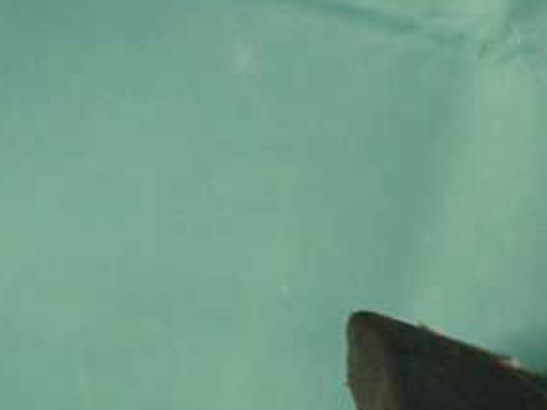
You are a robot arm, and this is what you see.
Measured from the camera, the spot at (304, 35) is 0.369 meters away.
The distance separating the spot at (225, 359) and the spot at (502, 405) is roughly 0.278 meters.
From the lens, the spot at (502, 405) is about 0.116 meters away.
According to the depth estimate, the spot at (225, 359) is 0.390 meters from the camera.
